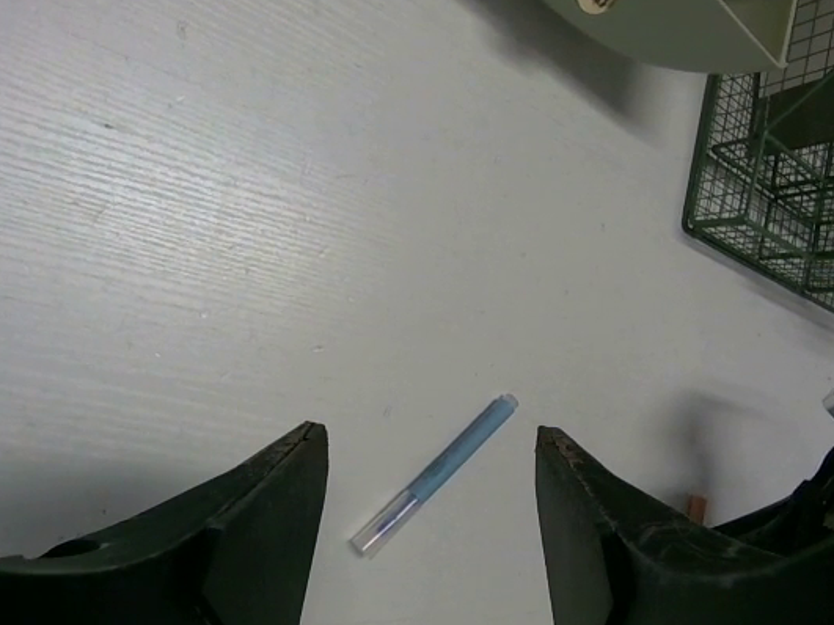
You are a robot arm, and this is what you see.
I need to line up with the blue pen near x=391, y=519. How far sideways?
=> left by 2.6 cm
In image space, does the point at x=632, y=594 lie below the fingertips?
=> yes
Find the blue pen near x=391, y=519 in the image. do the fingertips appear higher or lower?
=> higher
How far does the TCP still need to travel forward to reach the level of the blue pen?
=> 5.9 cm
